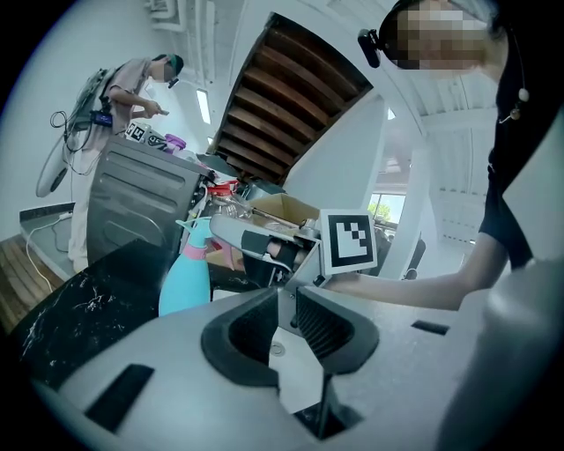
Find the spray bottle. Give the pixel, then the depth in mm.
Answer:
[185, 284], 131 mm

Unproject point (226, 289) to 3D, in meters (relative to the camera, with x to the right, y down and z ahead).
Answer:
(-0.145, 0.167, 0.307)

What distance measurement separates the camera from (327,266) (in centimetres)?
11.7

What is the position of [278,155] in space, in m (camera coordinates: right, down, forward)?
(-0.064, -1.012, 1.813)

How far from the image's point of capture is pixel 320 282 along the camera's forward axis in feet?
0.399

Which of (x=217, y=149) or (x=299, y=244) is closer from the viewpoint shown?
(x=299, y=244)

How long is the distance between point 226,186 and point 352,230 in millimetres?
565

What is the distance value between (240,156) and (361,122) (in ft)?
5.480

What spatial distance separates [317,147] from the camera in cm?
172.0

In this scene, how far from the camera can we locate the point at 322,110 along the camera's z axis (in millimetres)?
1271

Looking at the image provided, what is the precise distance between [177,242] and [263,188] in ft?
3.402

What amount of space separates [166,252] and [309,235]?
1.877 feet

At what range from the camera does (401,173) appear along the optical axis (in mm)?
1929

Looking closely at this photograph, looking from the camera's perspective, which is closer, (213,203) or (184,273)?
(184,273)

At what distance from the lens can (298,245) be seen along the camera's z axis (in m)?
0.148

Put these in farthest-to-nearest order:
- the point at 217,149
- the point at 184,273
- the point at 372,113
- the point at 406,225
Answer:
1. the point at 217,149
2. the point at 406,225
3. the point at 372,113
4. the point at 184,273

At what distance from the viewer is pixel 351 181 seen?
3.460ft

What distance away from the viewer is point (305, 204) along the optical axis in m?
0.698
